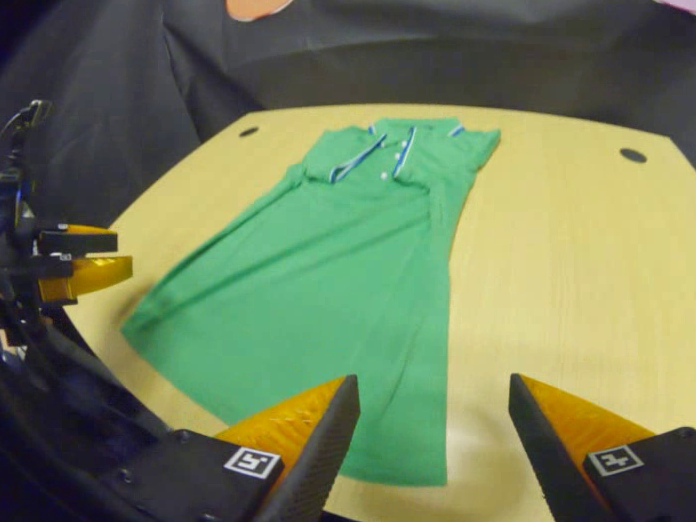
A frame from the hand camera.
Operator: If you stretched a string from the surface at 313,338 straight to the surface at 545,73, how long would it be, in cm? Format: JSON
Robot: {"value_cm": 66.1}
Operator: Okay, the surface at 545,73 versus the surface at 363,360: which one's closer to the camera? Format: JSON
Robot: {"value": "surface at 363,360"}
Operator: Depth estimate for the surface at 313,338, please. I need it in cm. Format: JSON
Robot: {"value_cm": 28.6}
